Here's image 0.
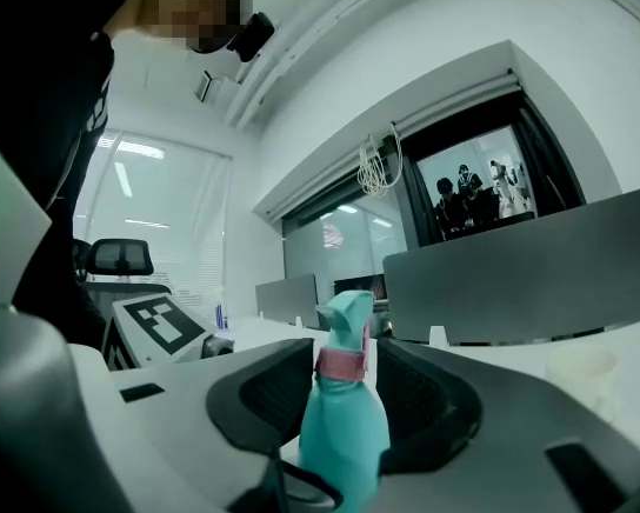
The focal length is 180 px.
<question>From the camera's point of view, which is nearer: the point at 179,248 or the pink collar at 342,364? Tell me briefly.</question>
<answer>The pink collar at 342,364.</answer>
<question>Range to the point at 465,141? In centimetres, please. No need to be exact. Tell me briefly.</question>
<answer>It's roughly 74 cm from the lens.</answer>
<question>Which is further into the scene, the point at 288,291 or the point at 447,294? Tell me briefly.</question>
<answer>The farther one is the point at 288,291.</answer>
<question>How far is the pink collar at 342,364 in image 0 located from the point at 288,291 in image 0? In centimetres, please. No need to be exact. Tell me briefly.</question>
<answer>Close to 86 cm.</answer>
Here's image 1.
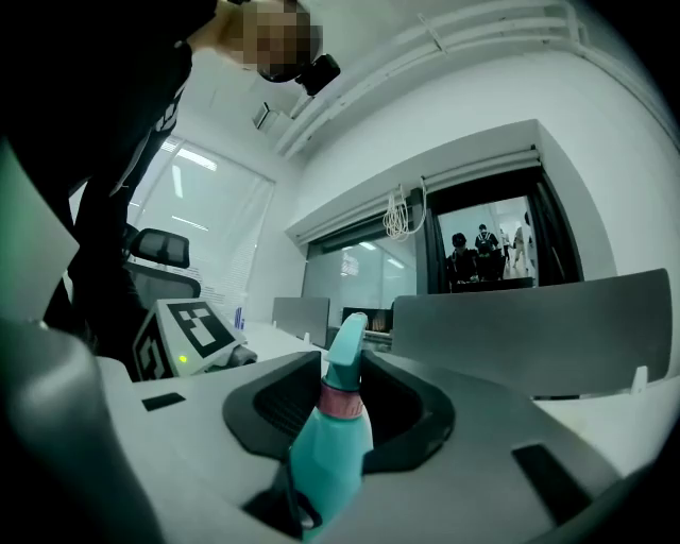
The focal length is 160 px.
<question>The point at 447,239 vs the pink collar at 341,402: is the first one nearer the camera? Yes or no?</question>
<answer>no</answer>
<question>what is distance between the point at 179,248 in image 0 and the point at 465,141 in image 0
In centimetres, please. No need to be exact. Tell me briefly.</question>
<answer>Close to 219 cm.</answer>
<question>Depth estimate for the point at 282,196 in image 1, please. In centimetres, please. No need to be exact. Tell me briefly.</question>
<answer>I'd estimate 171 cm.</answer>
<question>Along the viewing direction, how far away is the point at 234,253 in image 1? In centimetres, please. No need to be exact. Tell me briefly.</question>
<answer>Looks like 139 cm.</answer>
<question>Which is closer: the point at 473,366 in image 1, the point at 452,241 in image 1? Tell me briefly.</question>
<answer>The point at 473,366 in image 1 is closer.</answer>
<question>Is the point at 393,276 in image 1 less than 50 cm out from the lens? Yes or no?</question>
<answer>no</answer>
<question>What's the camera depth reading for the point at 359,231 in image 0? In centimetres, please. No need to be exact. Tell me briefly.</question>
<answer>131 cm, roughly.</answer>
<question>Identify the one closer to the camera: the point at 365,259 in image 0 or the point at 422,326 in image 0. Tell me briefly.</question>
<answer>the point at 422,326 in image 0</answer>
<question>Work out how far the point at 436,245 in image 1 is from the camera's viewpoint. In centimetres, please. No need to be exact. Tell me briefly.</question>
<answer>About 86 cm.</answer>
